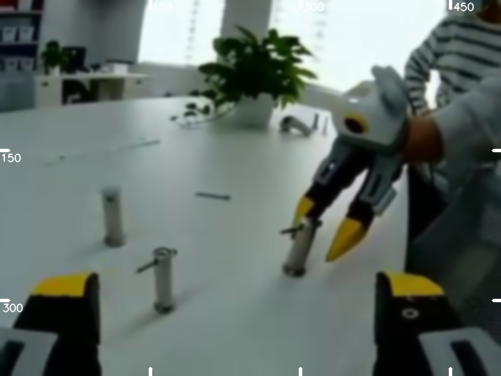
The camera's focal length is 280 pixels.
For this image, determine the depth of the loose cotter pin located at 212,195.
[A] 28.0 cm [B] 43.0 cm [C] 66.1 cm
B
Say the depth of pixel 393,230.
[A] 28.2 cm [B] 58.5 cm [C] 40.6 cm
C
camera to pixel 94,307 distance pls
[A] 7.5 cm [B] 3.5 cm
A
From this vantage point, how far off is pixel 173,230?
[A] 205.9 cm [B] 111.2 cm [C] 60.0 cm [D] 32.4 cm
D
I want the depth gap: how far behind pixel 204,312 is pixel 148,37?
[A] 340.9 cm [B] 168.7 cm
A
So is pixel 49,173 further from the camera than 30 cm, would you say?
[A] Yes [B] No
A
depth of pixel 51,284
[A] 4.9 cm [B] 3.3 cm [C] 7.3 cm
C
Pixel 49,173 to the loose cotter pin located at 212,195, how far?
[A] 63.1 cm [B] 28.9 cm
B
